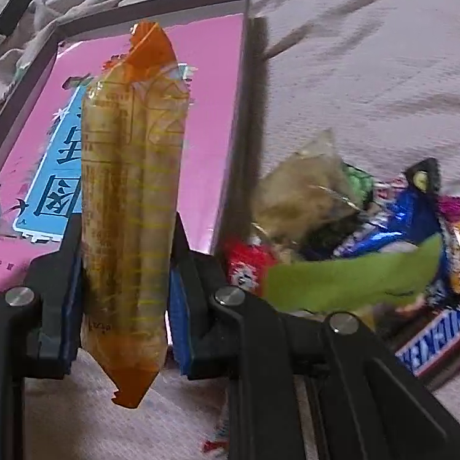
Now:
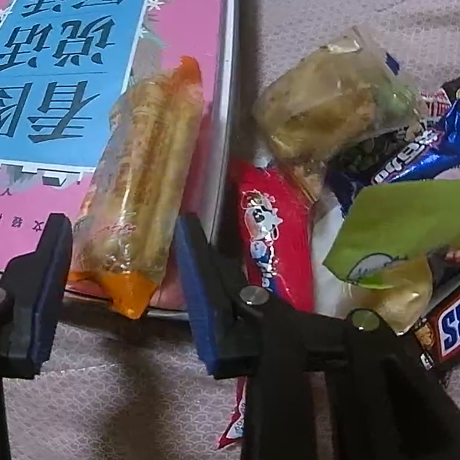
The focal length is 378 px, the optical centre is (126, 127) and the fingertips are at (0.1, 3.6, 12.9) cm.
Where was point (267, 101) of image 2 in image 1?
[255, 195]
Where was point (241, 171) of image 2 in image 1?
[232, 247]
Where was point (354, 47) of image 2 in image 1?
[318, 152]
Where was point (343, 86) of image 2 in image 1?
[303, 185]
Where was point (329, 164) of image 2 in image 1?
[301, 242]
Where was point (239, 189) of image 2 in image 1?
[229, 261]
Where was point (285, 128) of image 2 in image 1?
[264, 217]
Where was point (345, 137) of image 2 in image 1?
[308, 224]
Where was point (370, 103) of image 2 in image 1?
[324, 197]
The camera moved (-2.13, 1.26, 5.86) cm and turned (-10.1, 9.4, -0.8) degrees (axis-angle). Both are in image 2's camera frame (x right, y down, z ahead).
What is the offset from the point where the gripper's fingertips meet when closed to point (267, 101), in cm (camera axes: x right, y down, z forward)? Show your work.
Same point in image 1: (255, 195)
Lens distortion: small
With the camera's turn undone = (255, 195) rotated by (10.1, -9.4, 0.8) degrees = (187, 127)
Disparity in x = 187 - 267 = -80 px
Pixels from centre = 187 - 126 = 61 px
Depth = (focal length × move right - pixels from centre × move ahead) / disparity = (378 × (-2.13) - 61 × 5.86) / (-80) = (-805.14 - 357.46) / (-80) = -1162.6 / (-80) = 14.5 cm
Right of the camera ≈ 5.7 cm
Down from the camera ≈ -1.0 cm
From the fingertips = (right, down, depth) - fingertips = (5.7, -1.0, 14.5) - (0.1, 3.6, 12.9) = (5.6, -4.6, 1.6) cm
Would the fingertips close on that exact spot? no
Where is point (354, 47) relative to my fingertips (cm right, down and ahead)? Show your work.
Same point in image 1: (318, 152)
Lens distortion: too large to triangulate
Depth by eye ≈ 12.3 cm
Right of the camera ≈ 8.7 cm
Down from the camera ≈ -3.1 cm
From the fingertips = (right, down, depth) - fingertips = (8.7, -3.1, 12.3) - (0.1, 3.6, 12.9) = (8.6, -6.7, -0.6) cm
Would the fingertips close on that exact spot? no
